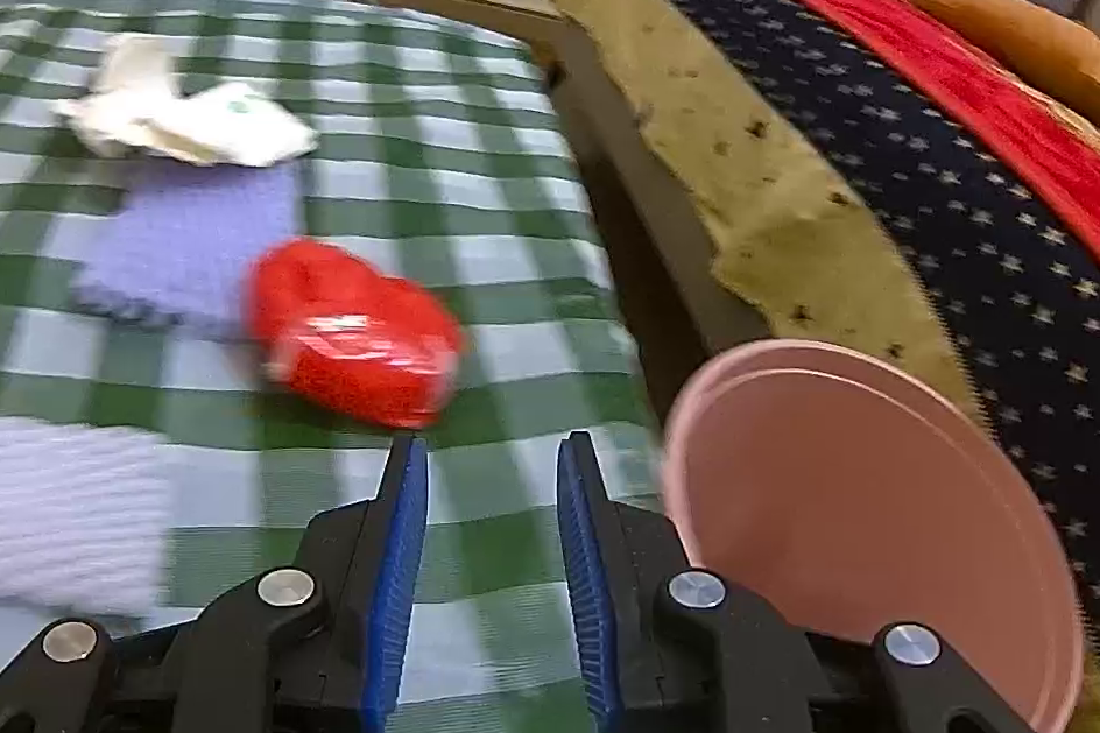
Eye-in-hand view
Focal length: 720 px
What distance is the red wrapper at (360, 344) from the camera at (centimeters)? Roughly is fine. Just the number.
23

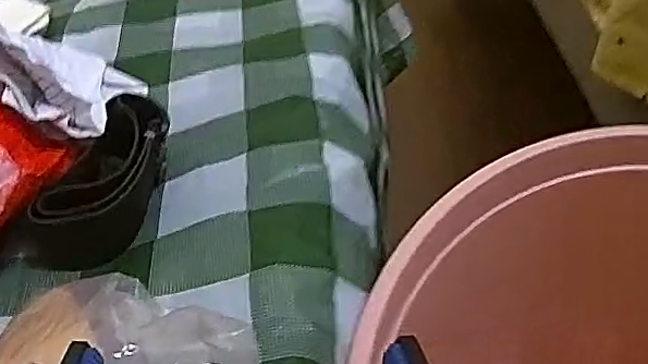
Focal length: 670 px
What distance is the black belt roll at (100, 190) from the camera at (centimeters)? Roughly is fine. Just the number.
22

